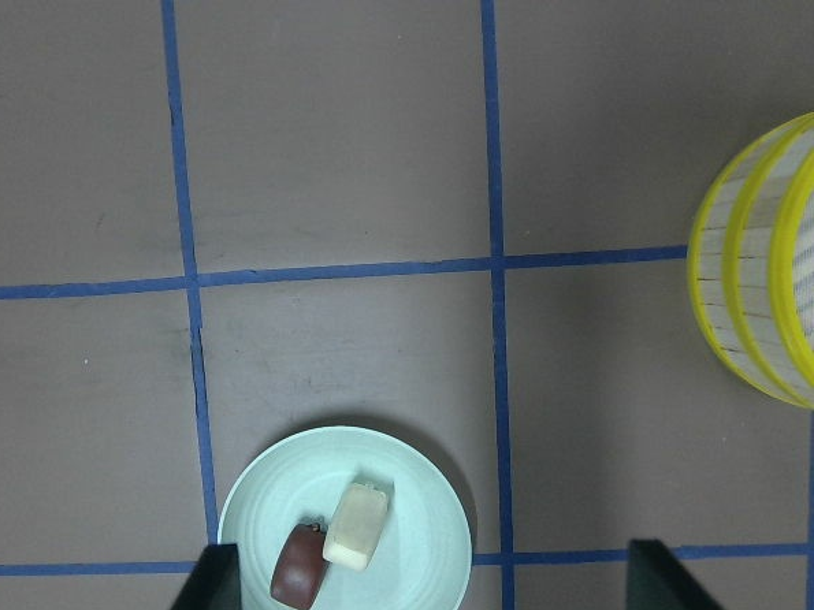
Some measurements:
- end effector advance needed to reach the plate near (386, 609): 338 millimeters
